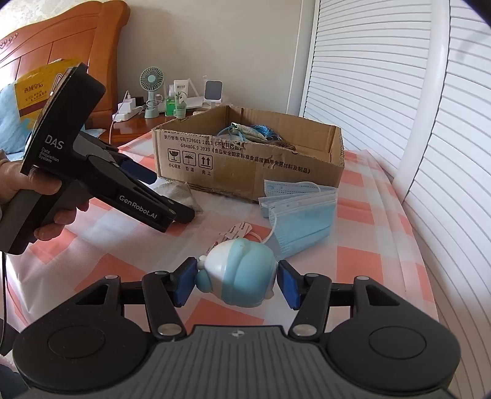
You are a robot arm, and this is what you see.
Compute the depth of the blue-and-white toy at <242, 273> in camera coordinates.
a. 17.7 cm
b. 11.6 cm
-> b.
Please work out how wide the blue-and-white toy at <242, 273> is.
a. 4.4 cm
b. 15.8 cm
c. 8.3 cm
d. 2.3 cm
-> a.
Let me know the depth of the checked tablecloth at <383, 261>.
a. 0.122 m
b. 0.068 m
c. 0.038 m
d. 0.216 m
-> d.
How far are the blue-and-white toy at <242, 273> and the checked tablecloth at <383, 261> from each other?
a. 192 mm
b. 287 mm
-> a.
